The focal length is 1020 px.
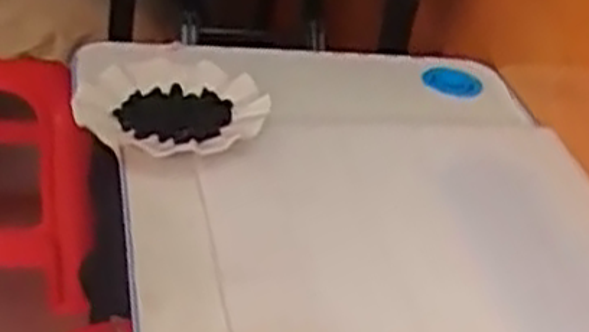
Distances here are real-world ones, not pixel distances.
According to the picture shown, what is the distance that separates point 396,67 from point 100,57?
0.336 metres

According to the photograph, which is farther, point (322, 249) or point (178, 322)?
point (322, 249)

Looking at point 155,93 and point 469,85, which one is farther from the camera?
point 469,85

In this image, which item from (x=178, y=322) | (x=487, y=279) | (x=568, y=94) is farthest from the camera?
(x=568, y=94)

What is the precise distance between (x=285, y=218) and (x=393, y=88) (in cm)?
30.1

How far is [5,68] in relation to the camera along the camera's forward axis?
151.4cm

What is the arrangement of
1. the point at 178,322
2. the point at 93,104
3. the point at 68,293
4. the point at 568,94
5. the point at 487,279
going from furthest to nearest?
1. the point at 68,293
2. the point at 568,94
3. the point at 93,104
4. the point at 487,279
5. the point at 178,322

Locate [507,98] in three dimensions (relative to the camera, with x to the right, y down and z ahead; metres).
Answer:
(0.224, -0.070, 1.094)

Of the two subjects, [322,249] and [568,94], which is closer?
[322,249]

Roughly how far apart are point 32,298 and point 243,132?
851 mm

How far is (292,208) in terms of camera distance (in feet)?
2.947

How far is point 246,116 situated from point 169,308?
26.4 centimetres

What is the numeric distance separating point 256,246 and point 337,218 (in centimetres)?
7.6

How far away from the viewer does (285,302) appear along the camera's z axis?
2.793ft

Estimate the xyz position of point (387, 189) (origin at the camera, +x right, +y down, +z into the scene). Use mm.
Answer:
(81, 21, 901)

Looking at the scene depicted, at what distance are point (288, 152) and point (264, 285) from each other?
0.457 ft

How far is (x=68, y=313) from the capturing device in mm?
1731

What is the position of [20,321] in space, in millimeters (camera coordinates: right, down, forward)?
(-458, 260, 1669)

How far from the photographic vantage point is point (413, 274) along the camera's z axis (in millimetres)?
865

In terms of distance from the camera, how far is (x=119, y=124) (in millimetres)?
961

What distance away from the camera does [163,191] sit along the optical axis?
881mm

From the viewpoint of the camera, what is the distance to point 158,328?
736 millimetres

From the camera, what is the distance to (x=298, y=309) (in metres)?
0.849
